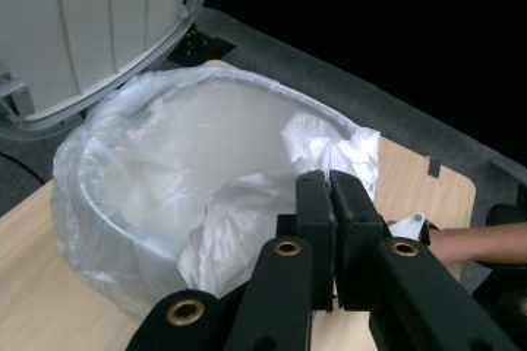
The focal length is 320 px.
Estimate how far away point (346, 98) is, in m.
1.574
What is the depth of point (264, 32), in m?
1.645
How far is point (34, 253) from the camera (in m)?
0.401
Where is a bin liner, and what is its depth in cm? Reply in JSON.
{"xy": [186, 155], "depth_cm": 32.8}
